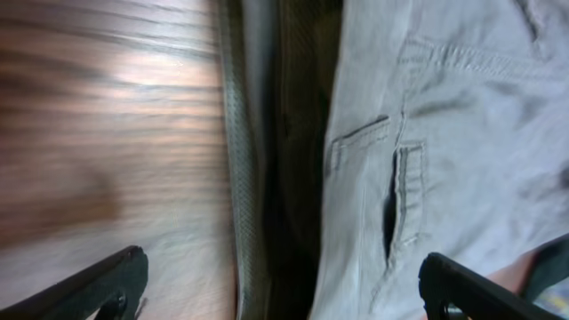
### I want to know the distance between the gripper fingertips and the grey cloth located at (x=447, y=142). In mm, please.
181 millimeters

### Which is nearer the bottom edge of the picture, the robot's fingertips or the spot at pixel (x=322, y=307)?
the spot at pixel (x=322, y=307)

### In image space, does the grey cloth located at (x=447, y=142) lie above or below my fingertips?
above

